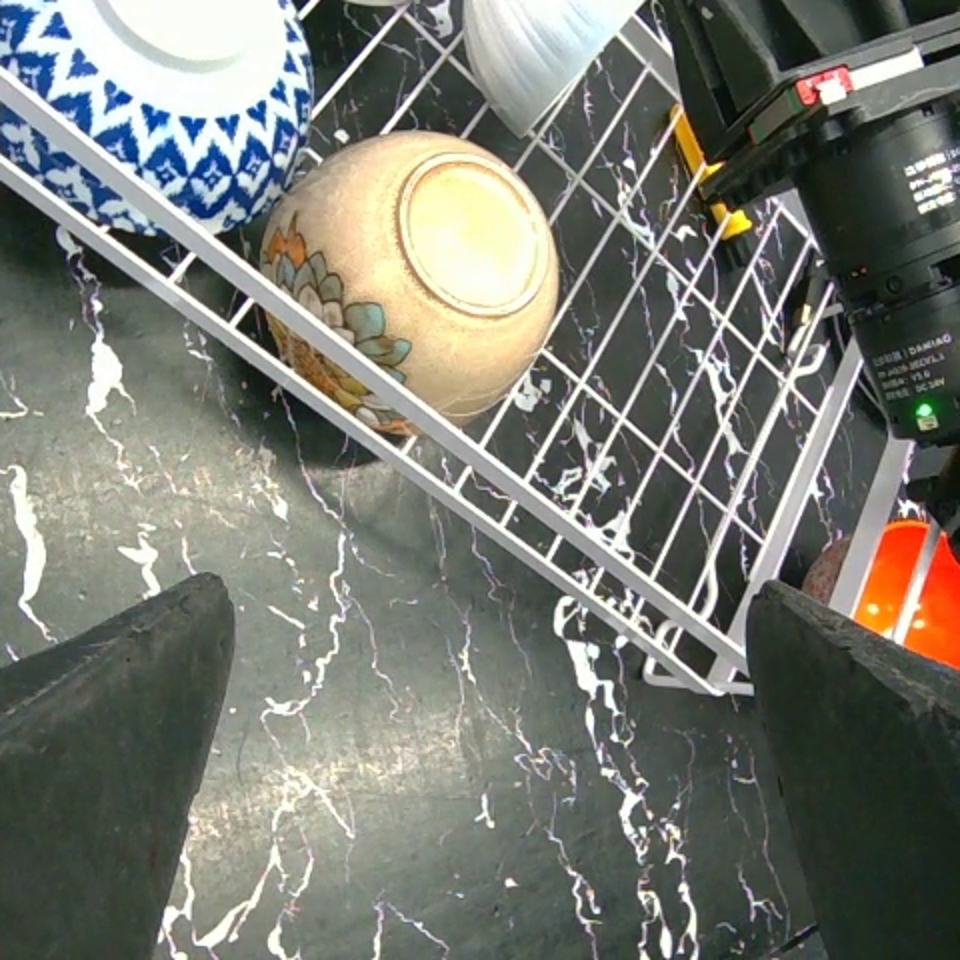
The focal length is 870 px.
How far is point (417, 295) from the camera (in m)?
0.28
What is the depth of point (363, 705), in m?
0.36
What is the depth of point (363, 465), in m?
0.38
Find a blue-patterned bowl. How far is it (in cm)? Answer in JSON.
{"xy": [177, 75], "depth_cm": 26.1}
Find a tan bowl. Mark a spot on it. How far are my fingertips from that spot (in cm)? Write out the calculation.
Where the fingertips would meet: at (486, 591), depth ≈ 14.9 cm
Tan bowl: at (407, 241), depth ≈ 28.2 cm
Ahead = object depth − fingertip depth = 28.2 − 14.9 = 13.3 cm
Right of the fingertips ≈ -2.8 cm
Down from the fingertips ≈ -9.8 cm
Total distance = √(ahead² + right² + down²) = √(13.3² + (-2.8)² + (-9.8)²) = 16.8 cm
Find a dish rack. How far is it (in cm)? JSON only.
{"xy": [637, 471], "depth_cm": 45.5}
